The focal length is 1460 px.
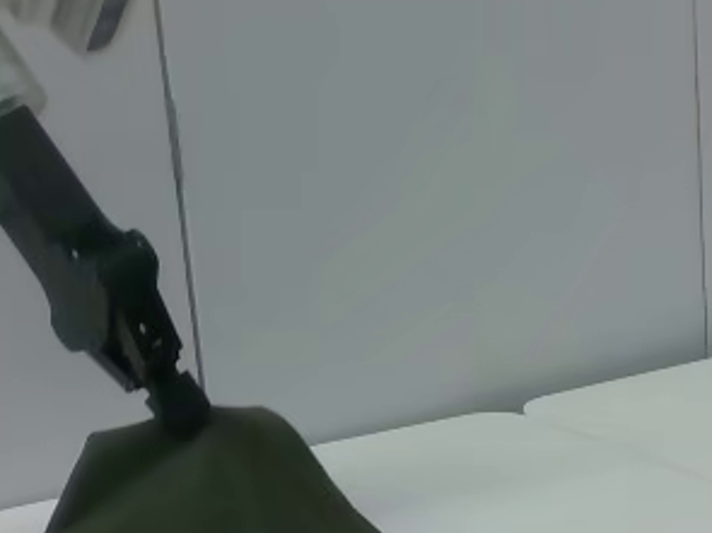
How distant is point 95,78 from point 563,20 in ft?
1.05

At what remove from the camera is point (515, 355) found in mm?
1006

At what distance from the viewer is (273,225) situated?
2.995 ft

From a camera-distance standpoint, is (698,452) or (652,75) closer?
(698,452)

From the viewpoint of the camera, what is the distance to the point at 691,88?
3.396 ft

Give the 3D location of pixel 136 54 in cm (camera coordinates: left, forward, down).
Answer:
(12.8, 86.0, -12.4)

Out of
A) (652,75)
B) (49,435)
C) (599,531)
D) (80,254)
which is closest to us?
(80,254)

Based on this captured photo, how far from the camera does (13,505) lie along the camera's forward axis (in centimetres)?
86.5

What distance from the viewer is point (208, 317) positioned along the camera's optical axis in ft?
2.96

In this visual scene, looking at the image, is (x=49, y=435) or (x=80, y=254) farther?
(x=49, y=435)

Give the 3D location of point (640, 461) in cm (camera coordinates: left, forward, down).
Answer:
(-16.4, 84.0, 11.3)

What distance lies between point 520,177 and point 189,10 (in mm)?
255

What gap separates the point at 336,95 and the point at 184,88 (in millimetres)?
100

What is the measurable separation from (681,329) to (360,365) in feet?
0.85

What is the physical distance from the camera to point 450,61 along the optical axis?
3.114 ft

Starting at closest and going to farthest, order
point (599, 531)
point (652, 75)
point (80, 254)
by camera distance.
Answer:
point (80, 254) → point (599, 531) → point (652, 75)

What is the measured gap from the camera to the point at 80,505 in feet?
2.04

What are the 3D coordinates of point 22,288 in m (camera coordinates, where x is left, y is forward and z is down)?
(0.194, 0.851, 0.013)

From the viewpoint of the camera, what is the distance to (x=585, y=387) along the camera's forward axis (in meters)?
1.02

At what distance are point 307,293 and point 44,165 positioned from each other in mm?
338

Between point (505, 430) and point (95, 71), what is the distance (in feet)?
1.11

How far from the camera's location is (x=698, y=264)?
106.3 centimetres

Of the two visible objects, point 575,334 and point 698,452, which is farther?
point 575,334
